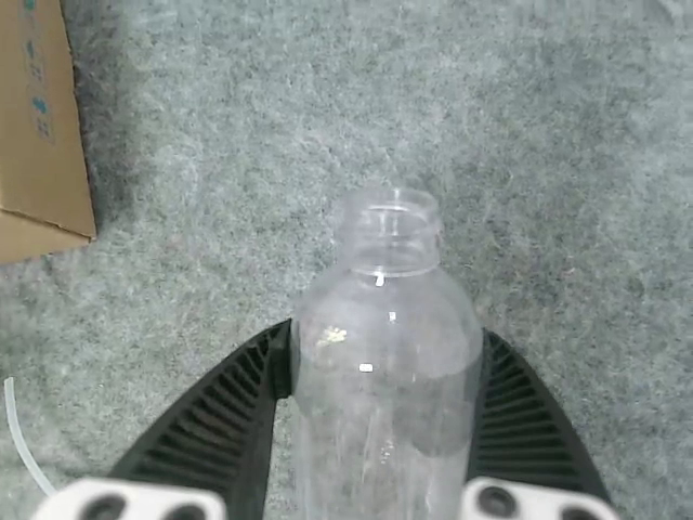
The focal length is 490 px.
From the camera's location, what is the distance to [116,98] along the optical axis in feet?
0.73

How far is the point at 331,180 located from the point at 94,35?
13.4 cm

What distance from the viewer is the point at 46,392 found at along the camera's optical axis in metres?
0.20

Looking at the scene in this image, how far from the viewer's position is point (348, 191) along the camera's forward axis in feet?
0.69

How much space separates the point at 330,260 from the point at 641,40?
0.17m

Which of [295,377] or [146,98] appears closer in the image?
[295,377]

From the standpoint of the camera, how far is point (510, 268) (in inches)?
7.99

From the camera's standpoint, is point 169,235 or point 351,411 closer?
point 351,411

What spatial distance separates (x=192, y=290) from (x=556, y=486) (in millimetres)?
165

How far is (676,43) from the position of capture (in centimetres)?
21.3

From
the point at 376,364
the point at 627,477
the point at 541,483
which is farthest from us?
the point at 627,477

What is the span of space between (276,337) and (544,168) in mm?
143

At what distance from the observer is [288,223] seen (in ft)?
0.69

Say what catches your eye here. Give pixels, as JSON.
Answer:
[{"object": "open-necked clear plastic bottle", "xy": [384, 412]}]

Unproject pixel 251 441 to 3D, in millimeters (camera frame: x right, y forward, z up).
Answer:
(-20, 93, -34)

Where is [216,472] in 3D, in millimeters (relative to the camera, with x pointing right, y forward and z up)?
(-24, 84, -36)

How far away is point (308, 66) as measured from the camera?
0.22 metres

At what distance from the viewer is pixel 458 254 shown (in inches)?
8.05
